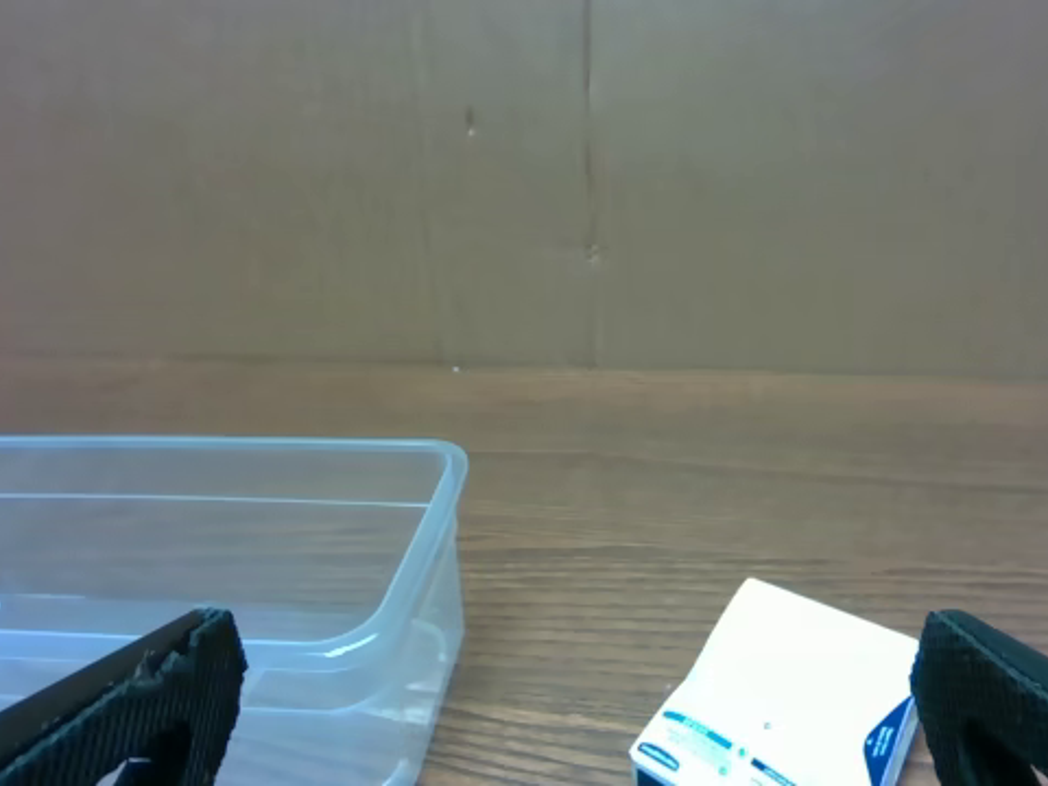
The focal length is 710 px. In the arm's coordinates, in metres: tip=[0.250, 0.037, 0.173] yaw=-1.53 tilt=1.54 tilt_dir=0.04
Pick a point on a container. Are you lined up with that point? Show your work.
Container: pixel (57, 538)
Going straight down, the gripper lands: below the picture
Gap right in the picture ≈ -0.289 m
Gap up in the picture ≈ 0.239 m
Picture right, in the arm's axes = (cos(yaw), sin(yaw)) = (cos(-1.53), sin(-1.53)) = (0.041, -0.999)
Picture up, in the arm's axes = (-sin(yaw), cos(yaw)) = (0.999, 0.041)
Move = gap right × picture right + gap up × picture up = -0.289 × (0.041, -0.999) + 0.239 × (0.999, 0.041) = (0.227, 0.299) m
Goal = tip + move = (0.250, 0.037) + (0.227, 0.299) = (0.477, 0.336) m
Distance to move = √(0.227² + 0.299²) = 0.375 m
Lined up (within 0.02 m)? 0.375 ≥ 0.02, so no
